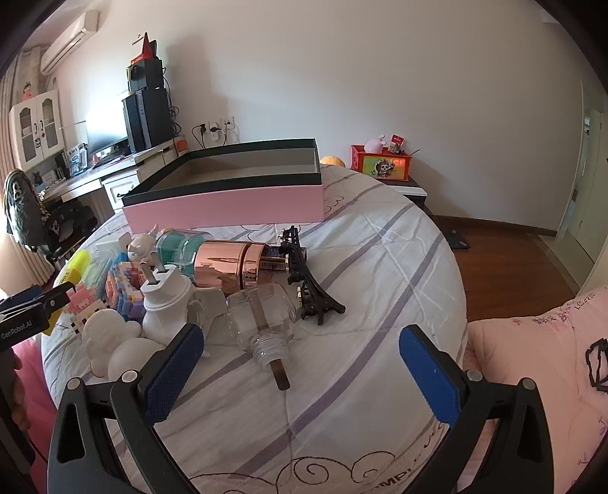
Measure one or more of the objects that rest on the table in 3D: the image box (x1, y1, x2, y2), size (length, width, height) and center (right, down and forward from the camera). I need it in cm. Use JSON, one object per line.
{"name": "clear glass bottle", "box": [227, 283, 296, 390], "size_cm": [6.6, 4.3, 1.9], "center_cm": [-2.2, 5.5, 14.1]}

